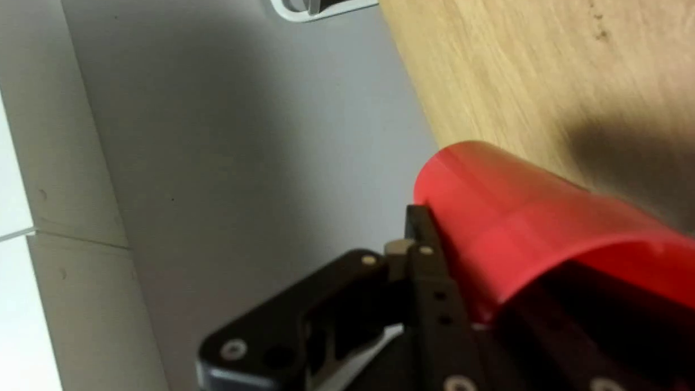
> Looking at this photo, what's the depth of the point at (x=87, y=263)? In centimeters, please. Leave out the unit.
61.4
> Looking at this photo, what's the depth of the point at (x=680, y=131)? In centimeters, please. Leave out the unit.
21.9
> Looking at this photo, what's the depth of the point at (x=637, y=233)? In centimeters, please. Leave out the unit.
10.0
